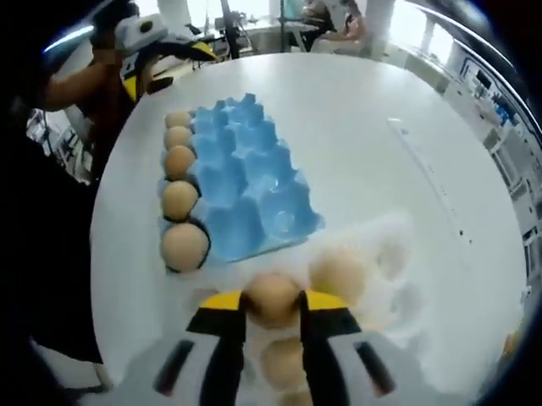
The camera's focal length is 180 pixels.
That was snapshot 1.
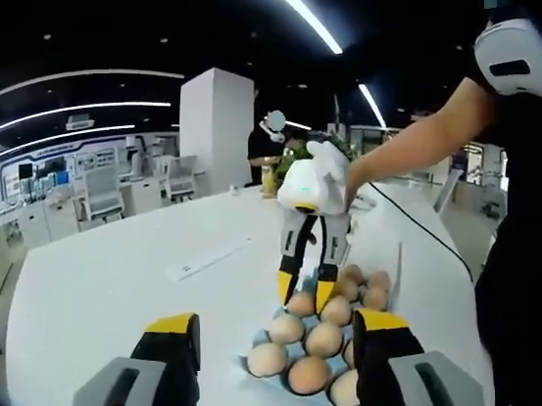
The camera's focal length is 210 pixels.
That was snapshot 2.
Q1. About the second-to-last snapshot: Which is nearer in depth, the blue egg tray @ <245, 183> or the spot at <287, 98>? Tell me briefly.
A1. The blue egg tray @ <245, 183> is closer.

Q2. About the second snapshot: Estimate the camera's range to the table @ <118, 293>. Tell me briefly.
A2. Roughly 28.9 cm from the viewpoint.

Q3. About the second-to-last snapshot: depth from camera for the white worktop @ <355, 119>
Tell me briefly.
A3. Its depth is about 24.7 cm.

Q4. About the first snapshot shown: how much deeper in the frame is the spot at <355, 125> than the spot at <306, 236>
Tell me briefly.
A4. 10.1 cm more distance.

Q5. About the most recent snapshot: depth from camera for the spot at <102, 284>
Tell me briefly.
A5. About 30.7 cm from the camera.

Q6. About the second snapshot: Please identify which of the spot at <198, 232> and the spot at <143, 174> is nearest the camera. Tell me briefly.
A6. It looks like the spot at <198, 232> is nearer.

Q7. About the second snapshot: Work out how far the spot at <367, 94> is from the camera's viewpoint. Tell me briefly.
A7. About 360.1 cm.

